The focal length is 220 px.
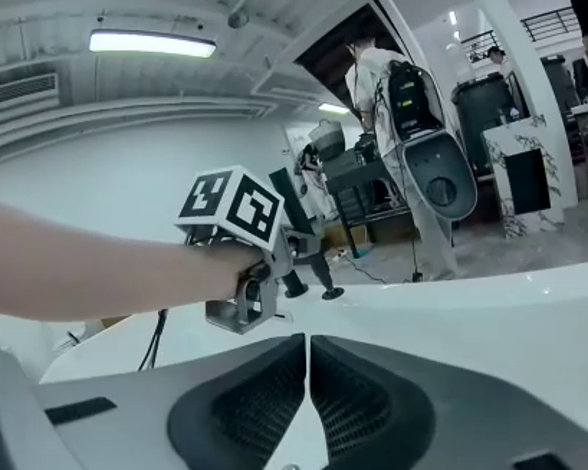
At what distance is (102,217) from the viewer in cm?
237.3

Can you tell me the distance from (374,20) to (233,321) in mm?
4020

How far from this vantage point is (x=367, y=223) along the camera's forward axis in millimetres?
2458

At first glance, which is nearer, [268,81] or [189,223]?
[189,223]

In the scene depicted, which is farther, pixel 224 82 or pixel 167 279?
pixel 224 82

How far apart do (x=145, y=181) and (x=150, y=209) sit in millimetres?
412

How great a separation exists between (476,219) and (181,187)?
3.97 meters

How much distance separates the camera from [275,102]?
3.92m

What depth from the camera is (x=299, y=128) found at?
202.31 inches

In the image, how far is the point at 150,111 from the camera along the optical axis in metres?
2.51

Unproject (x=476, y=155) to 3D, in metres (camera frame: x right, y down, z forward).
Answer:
(2.075, -0.868, 1.913)

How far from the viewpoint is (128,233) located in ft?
8.48

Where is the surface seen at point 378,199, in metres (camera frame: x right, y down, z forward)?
(1.155, -0.482, 2.810)

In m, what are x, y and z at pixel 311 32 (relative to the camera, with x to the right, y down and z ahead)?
(0.207, -2.793, 2.287)

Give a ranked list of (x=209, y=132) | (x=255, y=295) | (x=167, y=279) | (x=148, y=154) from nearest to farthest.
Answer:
(x=167, y=279)
(x=255, y=295)
(x=148, y=154)
(x=209, y=132)

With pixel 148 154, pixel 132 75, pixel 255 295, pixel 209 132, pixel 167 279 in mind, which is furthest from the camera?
pixel 209 132

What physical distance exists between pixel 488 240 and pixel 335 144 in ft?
7.29

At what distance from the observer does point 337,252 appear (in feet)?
10.23

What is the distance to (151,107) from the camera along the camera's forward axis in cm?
249.1

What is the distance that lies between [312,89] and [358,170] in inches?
130.47

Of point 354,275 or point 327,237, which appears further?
point 327,237

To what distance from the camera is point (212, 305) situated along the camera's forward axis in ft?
0.91

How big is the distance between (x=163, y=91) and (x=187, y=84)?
1.341 feet
